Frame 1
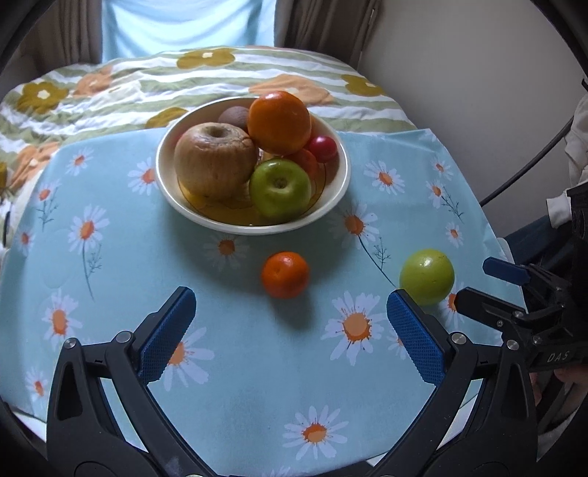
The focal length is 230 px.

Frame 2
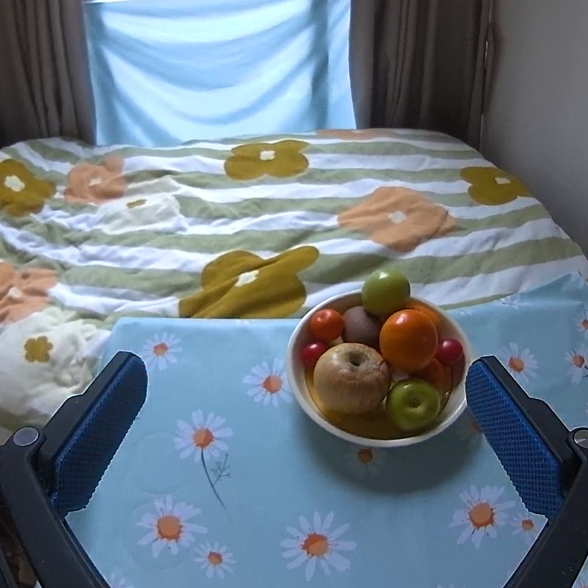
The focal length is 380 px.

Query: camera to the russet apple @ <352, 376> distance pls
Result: Along the camera's viewing axis, the russet apple @ <352, 376> is 12.5 in out.
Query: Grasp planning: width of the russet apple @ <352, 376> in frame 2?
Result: The russet apple @ <352, 376> in frame 2 measures 2.8 in across.
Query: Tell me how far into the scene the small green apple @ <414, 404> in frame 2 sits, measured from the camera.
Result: The distance from the camera to the small green apple @ <414, 404> in frame 2 is 12.4 in.
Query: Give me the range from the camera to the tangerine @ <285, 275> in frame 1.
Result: The range from the camera to the tangerine @ <285, 275> in frame 1 is 6.2 in.
